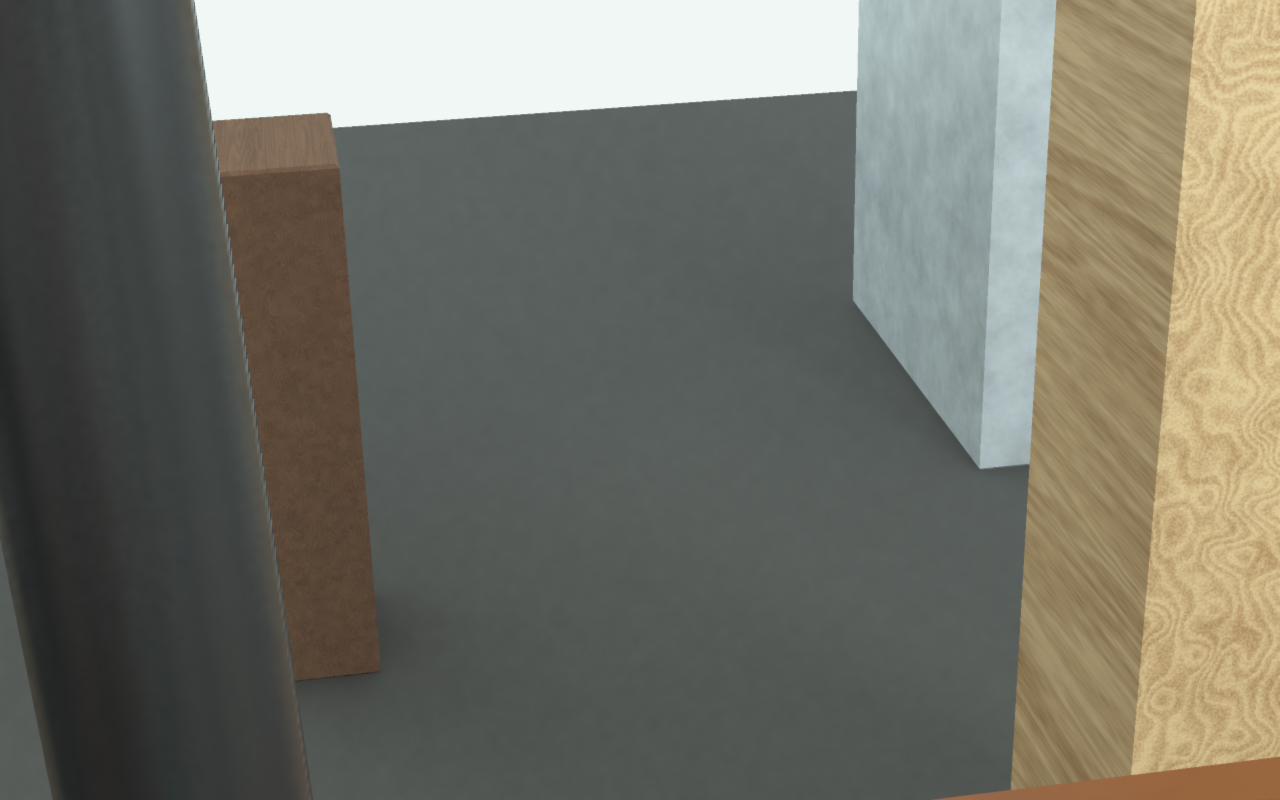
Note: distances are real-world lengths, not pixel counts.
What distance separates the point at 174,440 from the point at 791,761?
1968 millimetres

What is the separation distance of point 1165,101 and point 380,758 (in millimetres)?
1240

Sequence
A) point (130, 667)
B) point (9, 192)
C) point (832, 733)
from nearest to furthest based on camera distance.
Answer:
1. point (9, 192)
2. point (130, 667)
3. point (832, 733)

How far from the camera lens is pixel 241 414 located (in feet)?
1.237

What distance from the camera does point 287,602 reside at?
2404 mm

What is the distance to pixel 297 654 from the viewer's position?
243.2 cm

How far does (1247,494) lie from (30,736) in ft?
4.687

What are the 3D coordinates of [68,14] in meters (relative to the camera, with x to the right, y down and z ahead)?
(-0.089, -0.060, 0.334)

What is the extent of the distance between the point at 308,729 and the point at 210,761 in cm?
201.6

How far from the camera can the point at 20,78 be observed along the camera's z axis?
33.6cm

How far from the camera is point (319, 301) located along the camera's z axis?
7.444 feet

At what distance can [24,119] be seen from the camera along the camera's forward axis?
0.338 m

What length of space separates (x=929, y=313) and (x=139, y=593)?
275.9 cm

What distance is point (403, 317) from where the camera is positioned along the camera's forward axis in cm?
348.1

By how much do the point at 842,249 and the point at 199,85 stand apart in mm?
3406

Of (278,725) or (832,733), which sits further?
(832,733)

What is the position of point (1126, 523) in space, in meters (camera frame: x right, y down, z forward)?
(0.351, 0.089, 1.540)

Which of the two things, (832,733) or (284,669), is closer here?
(284,669)

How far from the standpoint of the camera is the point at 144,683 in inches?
14.79

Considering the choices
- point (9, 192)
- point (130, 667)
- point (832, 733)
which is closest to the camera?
point (9, 192)

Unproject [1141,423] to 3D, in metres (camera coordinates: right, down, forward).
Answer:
(0.351, 0.016, 1.495)

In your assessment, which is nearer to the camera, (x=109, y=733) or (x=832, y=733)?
(x=109, y=733)

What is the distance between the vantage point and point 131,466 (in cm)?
36.2
